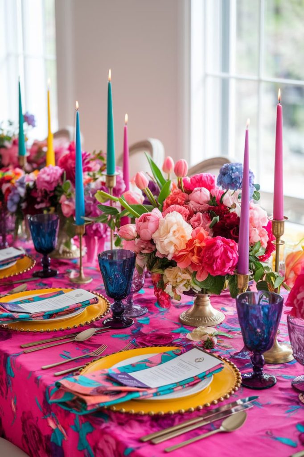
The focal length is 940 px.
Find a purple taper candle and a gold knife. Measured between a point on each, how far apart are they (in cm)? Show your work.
Purple taper candle: at (244, 213), depth ~ 186.3 cm
Gold knife: at (199, 418), depth ~ 167.2 cm
Difference across the image ~ 38.1 cm
Depth difference = 186.3 - 167.2 = 19.1 cm
Total distance = sqrt(difference across the image**2 + depth difference**2) = sqrt(38.1**2 + 19.1**2) = 42.6 cm
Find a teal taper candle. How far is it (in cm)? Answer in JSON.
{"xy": [78, 176], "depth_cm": 234.7}
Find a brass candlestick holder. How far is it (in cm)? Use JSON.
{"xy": [278, 347], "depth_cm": 193.7}
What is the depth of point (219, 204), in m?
2.046
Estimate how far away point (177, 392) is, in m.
1.735
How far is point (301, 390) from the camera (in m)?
1.772
